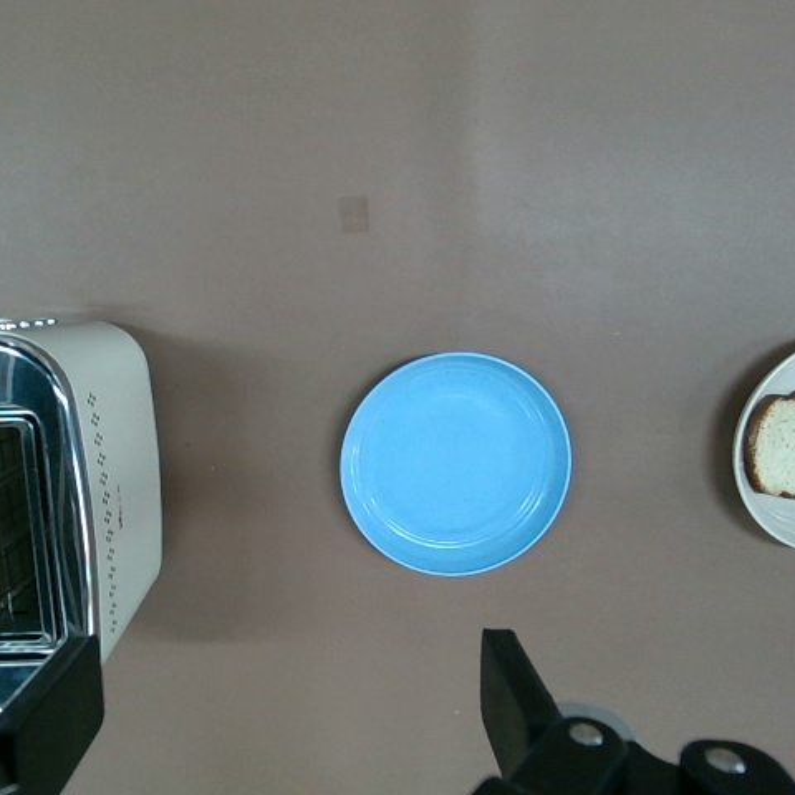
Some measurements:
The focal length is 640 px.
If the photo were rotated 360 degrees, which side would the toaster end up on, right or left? left
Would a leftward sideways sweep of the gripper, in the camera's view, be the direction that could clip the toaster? yes
